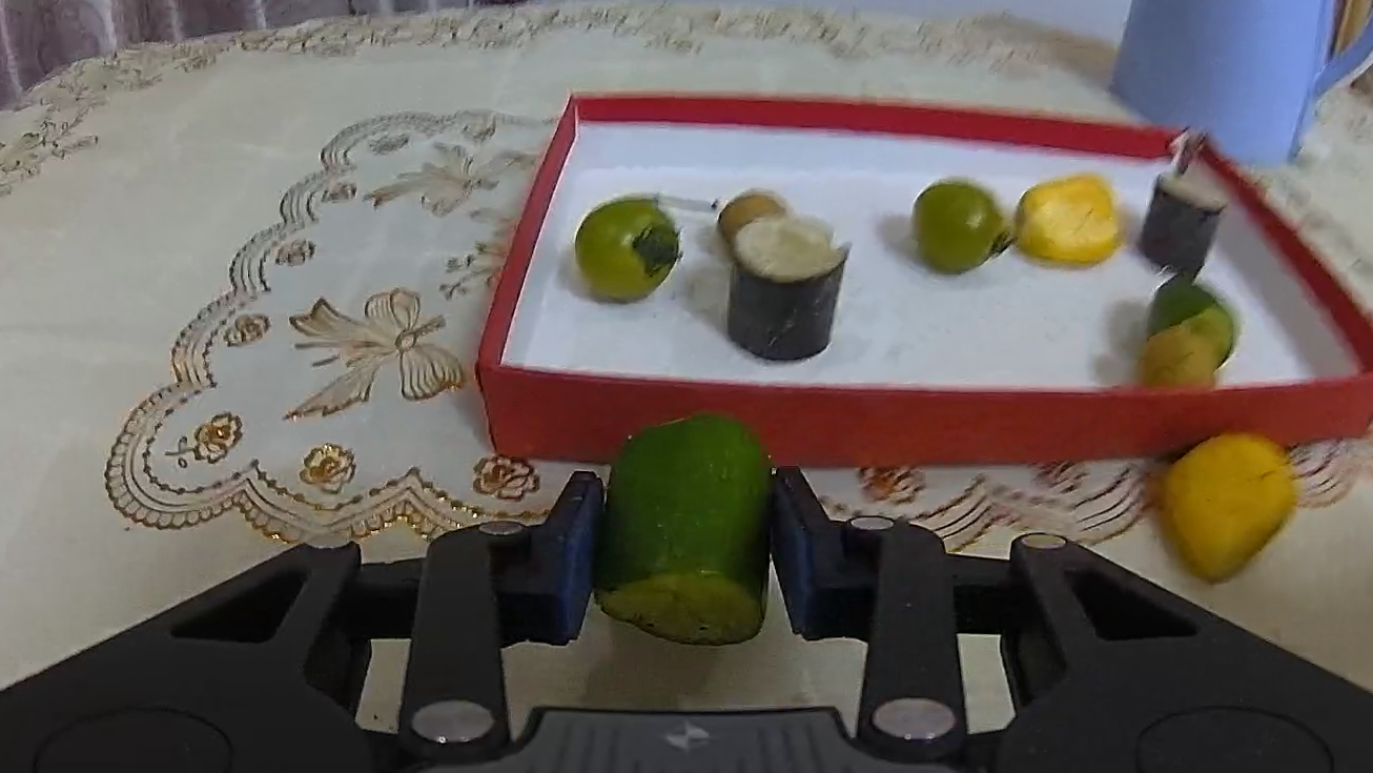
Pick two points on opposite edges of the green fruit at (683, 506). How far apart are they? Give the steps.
Physical span ≈ 3.9 cm
Edges: (676, 640), (689, 417)
Apparent span = √((689 − 676)² + (640 − 417)²) = 223 px
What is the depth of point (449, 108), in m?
0.41
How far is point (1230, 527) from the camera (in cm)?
16.9
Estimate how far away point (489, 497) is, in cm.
19.8
